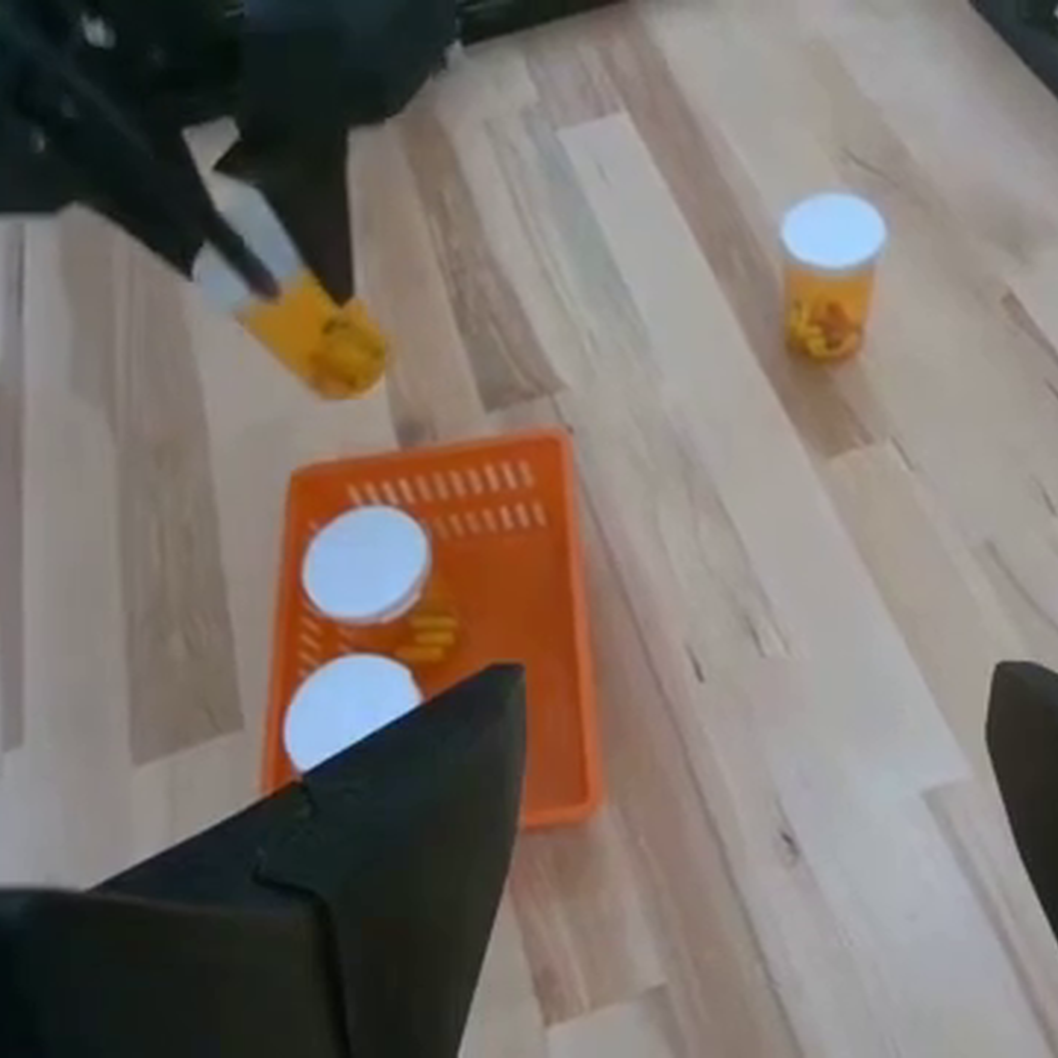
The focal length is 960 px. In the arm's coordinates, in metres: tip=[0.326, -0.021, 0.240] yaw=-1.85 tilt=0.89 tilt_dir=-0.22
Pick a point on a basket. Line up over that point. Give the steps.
Basket: at (486, 489)
Where the gripper would land: (749, 959)
Offset right in the picture ≈ -0.101 m
Offset up in the picture ≈ 0.174 m
Picture right, in the arm's axes = (cos(yaw), sin(yaw)) = (cos(-1.85), sin(-1.85)) = (-0.276, -0.961)
Picture up, in the arm's axes = (-sin(yaw), cos(yaw)) = (0.961, -0.276)
Move = offset right · picture right + offset up · picture up = -0.101 · (-0.276, -0.961) + 0.174 · (0.961, -0.276) = (0.195, 0.049) m
New position = tip + move = (0.326, -0.021) + (0.195, 0.049) = (0.521, 0.028) m
Length of the move = √(0.195² + 0.049²) = 0.201 m
Lined up already (within 0.02 m)? 0.201 ≥ 0.02, so no
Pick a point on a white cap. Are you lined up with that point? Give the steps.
White cap: at (357, 695)
Where the gripper would land: (749, 959)
Offset right in the picture ≈ -0.127 m
Offset up in the picture ≈ 0.074 m
Picture right, in the arm's axes = (cos(yaw), sin(yaw)) = (cos(-1.85), sin(-1.85)) = (-0.276, -0.961)
Picture up, in the arm's axes = (-sin(yaw), cos(yaw)) = (0.961, -0.276)
Move = offset right · picture right + offset up · picture up = -0.127 · (-0.276, -0.961) + 0.074 · (0.961, -0.276) = (0.106, 0.102) m
New position = tip + move = (0.326, -0.021) + (0.106, 0.102) = (0.432, 0.081) m
Length of the move = √(0.106² + 0.102²) = 0.147 m
Lined up (within 0.02 m)? 0.147 ≥ 0.02, so no
